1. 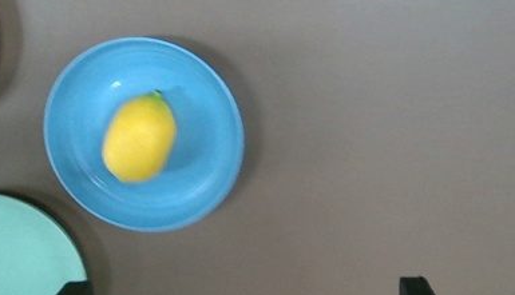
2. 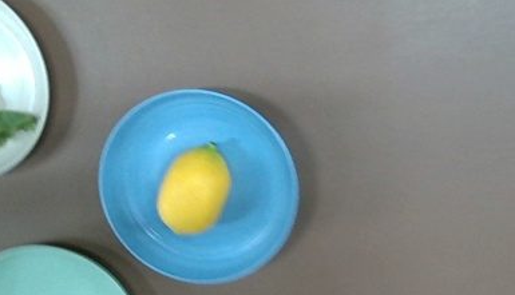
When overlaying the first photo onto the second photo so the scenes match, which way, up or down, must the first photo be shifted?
down

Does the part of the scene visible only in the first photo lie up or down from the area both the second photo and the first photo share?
down

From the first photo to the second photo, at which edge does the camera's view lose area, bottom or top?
bottom

